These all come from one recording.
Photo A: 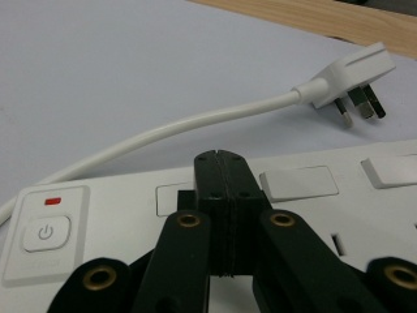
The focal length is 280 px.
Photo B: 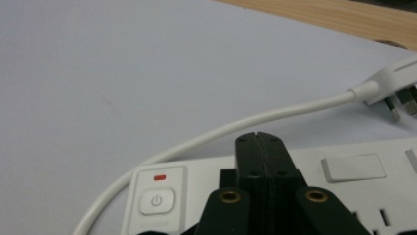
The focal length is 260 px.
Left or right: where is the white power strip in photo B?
right
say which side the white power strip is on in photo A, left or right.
left
